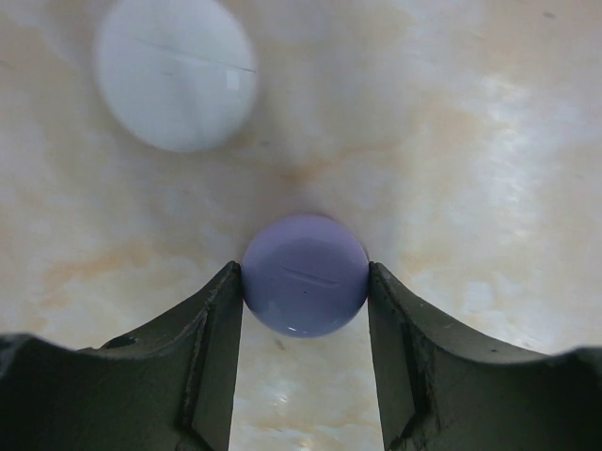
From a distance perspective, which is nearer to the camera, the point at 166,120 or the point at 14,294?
the point at 166,120

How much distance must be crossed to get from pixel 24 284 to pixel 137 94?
0.111 metres

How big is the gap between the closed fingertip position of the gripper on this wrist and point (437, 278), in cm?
5.6

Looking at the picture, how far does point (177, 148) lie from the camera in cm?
12.4

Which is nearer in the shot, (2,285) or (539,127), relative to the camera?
(539,127)

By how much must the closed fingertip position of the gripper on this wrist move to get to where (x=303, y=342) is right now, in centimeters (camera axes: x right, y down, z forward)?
(-0.2, 3.5, 2.2)

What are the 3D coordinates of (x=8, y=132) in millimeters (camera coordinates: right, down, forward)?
(-113, -36, 138)

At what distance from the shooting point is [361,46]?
12.4 cm

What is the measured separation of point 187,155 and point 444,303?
0.124 m

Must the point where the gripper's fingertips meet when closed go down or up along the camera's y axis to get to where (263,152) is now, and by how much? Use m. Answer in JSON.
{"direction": "up", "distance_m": 0.047}

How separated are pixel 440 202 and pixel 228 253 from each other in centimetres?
8.9

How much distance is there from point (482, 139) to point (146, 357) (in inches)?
5.08

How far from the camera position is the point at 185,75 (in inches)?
4.41

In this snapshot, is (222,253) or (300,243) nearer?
(300,243)

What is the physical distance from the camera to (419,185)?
14.1cm

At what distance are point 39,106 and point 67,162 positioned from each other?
0.070 feet

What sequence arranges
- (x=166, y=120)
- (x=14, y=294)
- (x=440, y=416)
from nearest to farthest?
(x=440, y=416)
(x=166, y=120)
(x=14, y=294)

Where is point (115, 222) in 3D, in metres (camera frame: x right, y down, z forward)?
(-0.079, -0.002, 0.151)

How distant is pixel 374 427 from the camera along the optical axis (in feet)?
0.625

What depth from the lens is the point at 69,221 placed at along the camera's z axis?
15.1 centimetres

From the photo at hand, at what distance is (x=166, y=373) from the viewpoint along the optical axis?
0.066 metres

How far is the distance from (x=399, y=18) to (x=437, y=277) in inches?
3.96

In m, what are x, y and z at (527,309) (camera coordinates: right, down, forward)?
(0.098, 0.037, 0.161)

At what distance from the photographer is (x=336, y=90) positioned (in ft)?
0.424

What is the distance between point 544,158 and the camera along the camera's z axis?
0.446 ft

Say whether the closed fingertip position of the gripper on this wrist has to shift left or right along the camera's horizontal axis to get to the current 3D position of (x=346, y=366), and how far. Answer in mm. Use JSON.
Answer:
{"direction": "right", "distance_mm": 19}

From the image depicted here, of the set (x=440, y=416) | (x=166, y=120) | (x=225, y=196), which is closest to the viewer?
(x=440, y=416)
